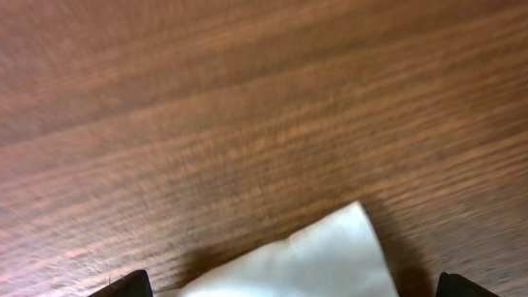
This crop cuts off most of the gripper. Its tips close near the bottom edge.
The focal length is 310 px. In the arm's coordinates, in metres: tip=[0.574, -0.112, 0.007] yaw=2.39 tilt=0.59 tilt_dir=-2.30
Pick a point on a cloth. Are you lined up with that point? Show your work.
Cloth: pixel (302, 294)
Where the gripper would land: (300, 280)
Offset right in the image ≈ 0.000 m
Offset up in the image ≈ -0.004 m
Image right, in the arm's axes = (cos(yaw), sin(yaw)) = (cos(2.39), sin(2.39)) = (-0.731, 0.683)
Image up, in the arm's axes = (-sin(yaw), cos(yaw)) = (-0.683, -0.731)
Move = offset right × image right + offset up × image up = 0.000 × (-0.731, 0.683) + (-0.004) × (-0.683, -0.731) = (0.003, 0.003) m
Target = tip + move = (0.574, -0.112) + (0.003, 0.003) = (0.577, -0.109) m
Length of the move = √(0.003² + 0.003²) = 0.004 m
Lined up (within 0.02 m)? 0.004 < 0.02, so yes
